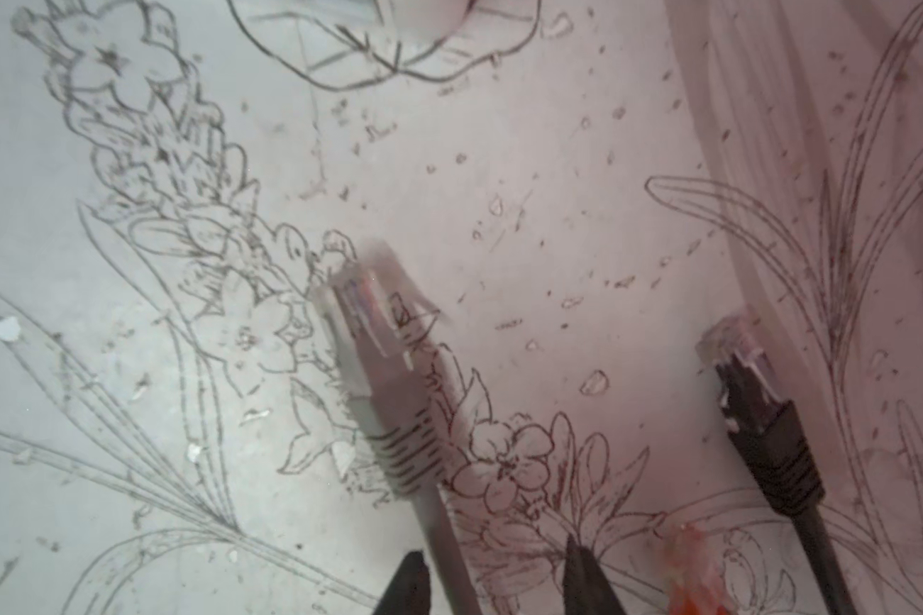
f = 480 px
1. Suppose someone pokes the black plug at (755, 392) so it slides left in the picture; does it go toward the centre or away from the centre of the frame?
toward the centre
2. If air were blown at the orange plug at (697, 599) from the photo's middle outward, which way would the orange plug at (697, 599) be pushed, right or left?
right
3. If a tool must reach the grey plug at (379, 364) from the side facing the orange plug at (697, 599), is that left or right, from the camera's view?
right
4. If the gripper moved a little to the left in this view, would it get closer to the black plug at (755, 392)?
no
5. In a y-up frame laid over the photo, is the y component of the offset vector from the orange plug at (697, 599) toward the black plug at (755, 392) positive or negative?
positive
